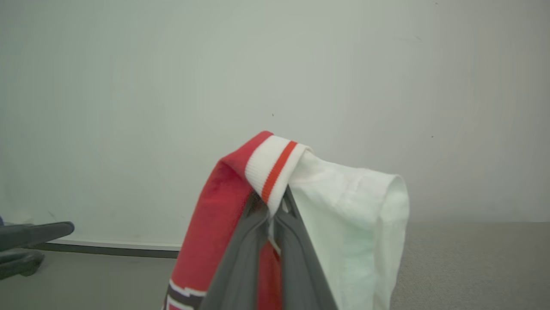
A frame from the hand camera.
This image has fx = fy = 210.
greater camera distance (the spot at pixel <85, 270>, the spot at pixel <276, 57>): the spot at pixel <85, 270>
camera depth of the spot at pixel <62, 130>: 0.714 meters
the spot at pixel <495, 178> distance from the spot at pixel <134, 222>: 1.347 meters
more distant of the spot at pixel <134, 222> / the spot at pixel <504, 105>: the spot at pixel <134, 222>
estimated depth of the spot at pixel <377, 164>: 0.712 meters
